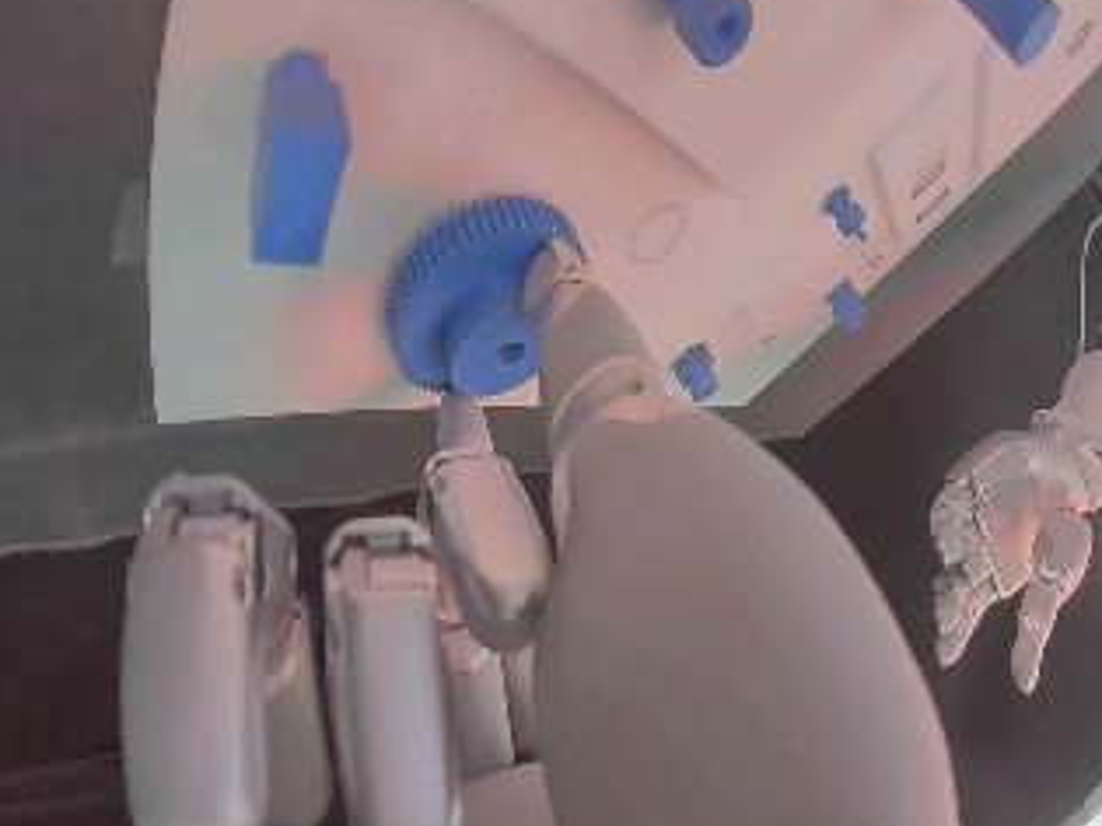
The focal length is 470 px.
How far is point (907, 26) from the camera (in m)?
0.10
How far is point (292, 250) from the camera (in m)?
0.07
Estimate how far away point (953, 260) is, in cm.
37.1
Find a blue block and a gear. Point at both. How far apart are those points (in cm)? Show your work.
Blue block: at (299, 155), depth: about 5.4 cm
Gear: at (474, 292), depth: about 11.5 cm
Gap across the image: about 1.2 cm
Depth gap = 11.5 - 5.4 = 6.1 cm
Total distance = sqrt(gap across the image^2 + depth gap^2) = sqrt(1.2^2 + 6.1^2) = 6.2 cm
